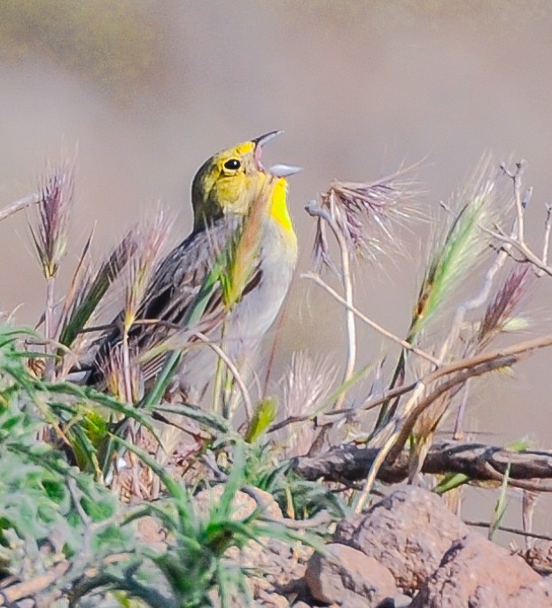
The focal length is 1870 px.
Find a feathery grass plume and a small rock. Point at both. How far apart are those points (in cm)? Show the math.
Feathery grass plume: pixel (450, 265), depth ~ 81.3 cm
Small rock: pixel (405, 534), depth ~ 68.8 cm
Gap in the image plane ~ 10.6 cm
Depth gap = 81.3 - 68.8 = 12.5 cm
Total distance = sqrt(gap in the image plane**2 + depth gap**2) = sqrt(10.6**2 + 12.5**2) = 16.4 cm
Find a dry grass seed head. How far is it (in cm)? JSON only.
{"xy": [54, 218], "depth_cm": 87.0}
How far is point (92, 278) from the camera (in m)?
0.876
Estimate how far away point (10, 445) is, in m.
0.670
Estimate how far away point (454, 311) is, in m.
0.855
